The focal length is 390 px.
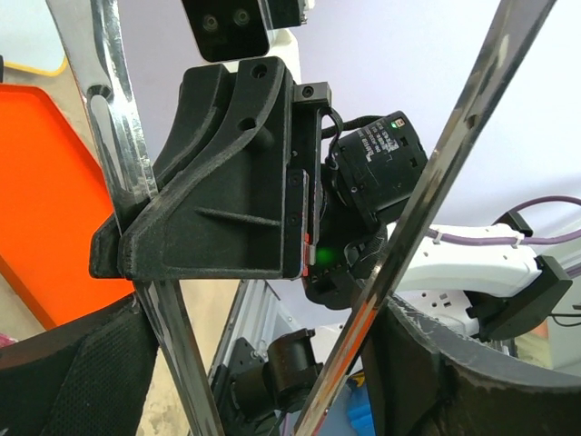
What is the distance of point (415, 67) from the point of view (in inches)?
24.39

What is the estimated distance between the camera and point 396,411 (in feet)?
0.320

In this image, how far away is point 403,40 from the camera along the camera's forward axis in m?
0.605

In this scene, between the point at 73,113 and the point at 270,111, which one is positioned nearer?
the point at 270,111

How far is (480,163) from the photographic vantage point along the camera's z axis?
2.199 feet

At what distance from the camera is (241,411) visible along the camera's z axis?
52.0 centimetres

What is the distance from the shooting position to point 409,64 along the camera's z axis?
0.618 m

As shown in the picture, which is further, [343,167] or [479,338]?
[479,338]

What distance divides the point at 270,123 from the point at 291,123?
0.64 inches

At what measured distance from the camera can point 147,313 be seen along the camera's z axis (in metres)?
0.115

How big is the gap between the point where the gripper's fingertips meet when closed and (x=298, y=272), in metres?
0.025

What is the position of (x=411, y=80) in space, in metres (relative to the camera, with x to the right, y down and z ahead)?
(0.195, -0.221, 0.628)

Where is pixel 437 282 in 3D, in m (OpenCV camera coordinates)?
(0.137, 0.061, 0.363)

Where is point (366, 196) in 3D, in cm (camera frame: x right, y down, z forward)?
(4.9, -1.4, 25.4)

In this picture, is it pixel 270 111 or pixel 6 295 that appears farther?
pixel 6 295

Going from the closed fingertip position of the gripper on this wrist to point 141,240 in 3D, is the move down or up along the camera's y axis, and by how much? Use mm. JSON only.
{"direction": "up", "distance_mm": 20}

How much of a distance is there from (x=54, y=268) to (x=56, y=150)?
173 millimetres

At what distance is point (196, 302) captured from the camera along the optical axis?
59.2 cm

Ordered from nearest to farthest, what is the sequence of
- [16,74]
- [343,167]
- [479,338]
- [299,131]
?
[299,131]
[343,167]
[479,338]
[16,74]

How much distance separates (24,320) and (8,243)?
0.259 feet

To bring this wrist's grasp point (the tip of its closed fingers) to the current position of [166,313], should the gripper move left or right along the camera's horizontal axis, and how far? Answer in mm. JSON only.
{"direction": "left", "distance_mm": 30}

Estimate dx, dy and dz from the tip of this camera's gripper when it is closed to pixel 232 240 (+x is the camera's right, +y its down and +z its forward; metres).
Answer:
(-0.014, -0.018, 0.005)

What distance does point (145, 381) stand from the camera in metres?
0.114

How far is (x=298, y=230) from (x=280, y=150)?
0.036 m

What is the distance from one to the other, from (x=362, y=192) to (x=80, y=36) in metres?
0.189

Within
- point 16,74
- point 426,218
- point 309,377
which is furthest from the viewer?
point 16,74

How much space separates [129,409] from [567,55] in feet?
2.413
